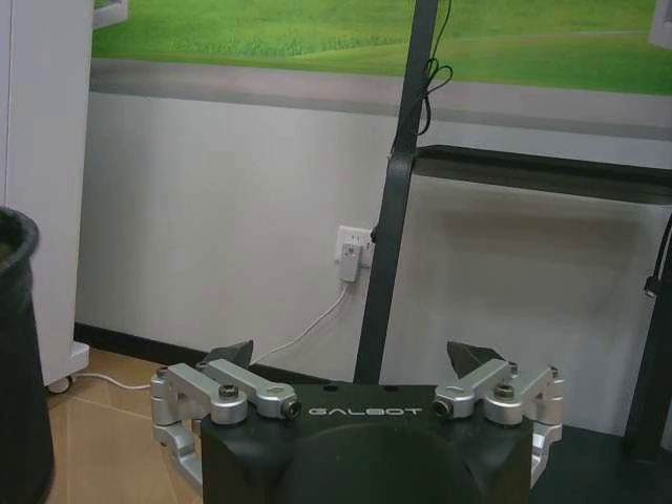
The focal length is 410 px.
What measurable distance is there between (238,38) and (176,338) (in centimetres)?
76.8

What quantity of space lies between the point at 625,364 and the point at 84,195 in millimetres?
1365

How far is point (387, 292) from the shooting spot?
65.0 cm

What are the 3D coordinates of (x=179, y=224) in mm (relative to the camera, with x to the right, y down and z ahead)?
(-389, -80, 1047)

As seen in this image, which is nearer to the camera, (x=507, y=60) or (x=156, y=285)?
(x=507, y=60)

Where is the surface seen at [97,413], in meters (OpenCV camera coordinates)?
(-0.480, 0.323, 0.834)

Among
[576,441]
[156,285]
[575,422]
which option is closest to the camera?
[576,441]

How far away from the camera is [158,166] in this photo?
1.04 meters

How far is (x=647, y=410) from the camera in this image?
0.76 meters

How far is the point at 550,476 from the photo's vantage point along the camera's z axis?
27.00 inches

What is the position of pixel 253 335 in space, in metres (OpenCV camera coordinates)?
(-0.195, 0.201, 1.030)

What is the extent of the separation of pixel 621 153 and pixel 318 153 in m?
0.63

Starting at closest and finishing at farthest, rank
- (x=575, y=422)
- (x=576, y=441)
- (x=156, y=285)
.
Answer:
(x=576, y=441), (x=575, y=422), (x=156, y=285)

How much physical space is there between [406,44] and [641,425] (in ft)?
2.95

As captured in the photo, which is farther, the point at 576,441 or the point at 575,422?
the point at 575,422

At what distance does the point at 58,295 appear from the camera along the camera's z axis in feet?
2.62

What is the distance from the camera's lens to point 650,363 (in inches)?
29.79

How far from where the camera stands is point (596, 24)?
0.81 metres

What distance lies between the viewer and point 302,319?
1002 millimetres

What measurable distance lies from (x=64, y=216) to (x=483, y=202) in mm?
851

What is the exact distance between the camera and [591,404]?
88.2 cm

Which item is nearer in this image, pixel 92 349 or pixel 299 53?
pixel 299 53

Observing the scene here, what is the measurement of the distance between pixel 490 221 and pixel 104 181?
974mm
